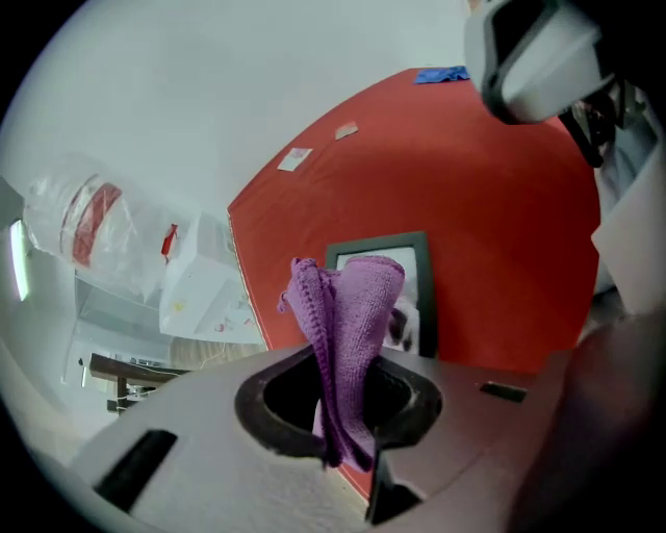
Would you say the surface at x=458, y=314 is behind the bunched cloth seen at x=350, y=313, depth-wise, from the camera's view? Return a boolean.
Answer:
true
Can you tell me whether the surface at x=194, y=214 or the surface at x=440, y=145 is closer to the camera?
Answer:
surface at x=440, y=145
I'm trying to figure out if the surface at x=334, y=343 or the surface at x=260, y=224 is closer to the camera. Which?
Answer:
surface at x=334, y=343
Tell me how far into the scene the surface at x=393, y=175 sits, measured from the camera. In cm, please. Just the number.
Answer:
20.5
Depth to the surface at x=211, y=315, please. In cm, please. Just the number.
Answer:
36.6
